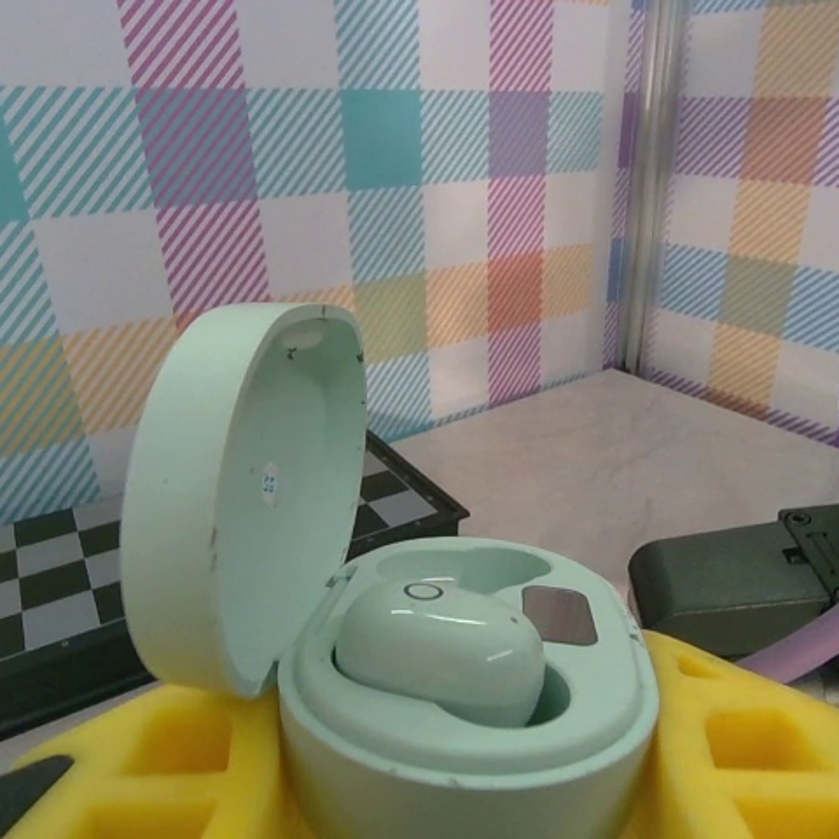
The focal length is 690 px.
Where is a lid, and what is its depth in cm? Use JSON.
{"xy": [278, 415], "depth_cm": 8.0}
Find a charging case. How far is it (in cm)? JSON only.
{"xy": [240, 586], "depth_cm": 6.7}
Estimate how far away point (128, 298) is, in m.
0.554
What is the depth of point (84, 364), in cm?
54.9
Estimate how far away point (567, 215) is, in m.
0.841
